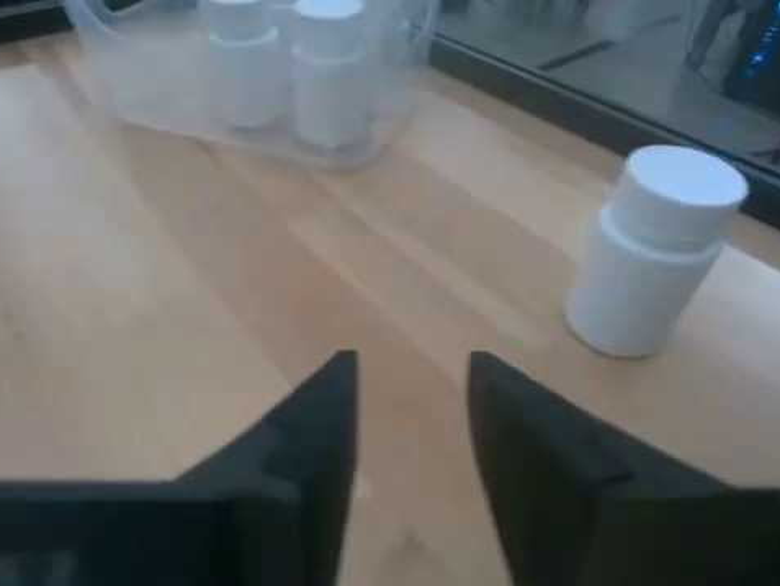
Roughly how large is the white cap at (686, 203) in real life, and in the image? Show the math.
Physical size ≈ 3.6 cm
Opposite edges: (621, 174), (729, 222)
Apparent size = √((729 − 621)² + (222 − 174)²) = 118 px
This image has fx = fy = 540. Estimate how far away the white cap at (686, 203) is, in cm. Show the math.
Depth = focal length × physical size ÷ apparent size = 540 × 3.6 ÷ 118 = 16.5 cm
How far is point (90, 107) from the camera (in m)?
0.359
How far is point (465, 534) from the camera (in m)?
0.157
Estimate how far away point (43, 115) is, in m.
0.350
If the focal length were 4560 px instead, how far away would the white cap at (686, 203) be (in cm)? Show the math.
Depth = focal length × physical size ÷ apparent size = 4560 × 3.6 ÷ 118 = 139.1 cm
